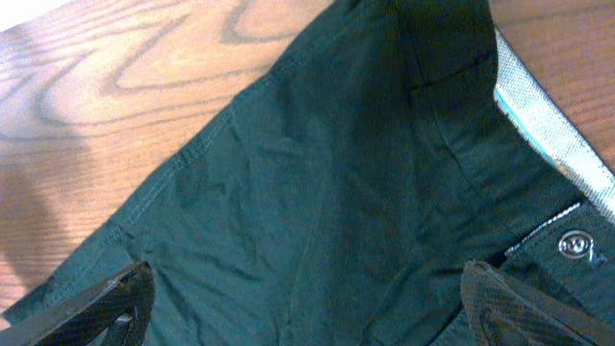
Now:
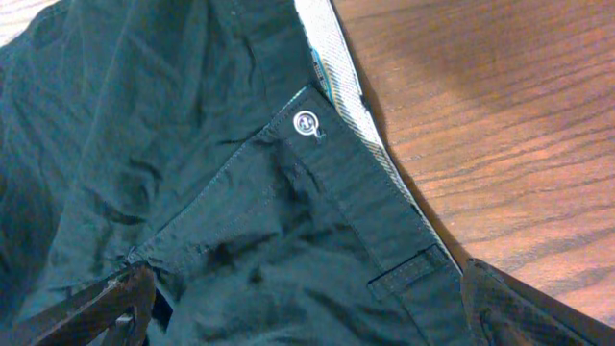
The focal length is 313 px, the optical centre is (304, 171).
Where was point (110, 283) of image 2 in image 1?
on the gripper
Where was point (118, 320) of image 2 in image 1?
on the gripper
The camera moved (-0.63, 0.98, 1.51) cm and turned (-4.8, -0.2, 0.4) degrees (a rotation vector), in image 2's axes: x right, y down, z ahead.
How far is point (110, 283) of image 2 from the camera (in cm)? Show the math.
Match in image 1: it moves with the camera, so can't triangulate
Depth by eye: about 7.9 cm
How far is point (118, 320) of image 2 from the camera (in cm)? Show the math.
Match in image 1: it moves with the camera, so can't triangulate
Depth by eye: about 8.3 cm
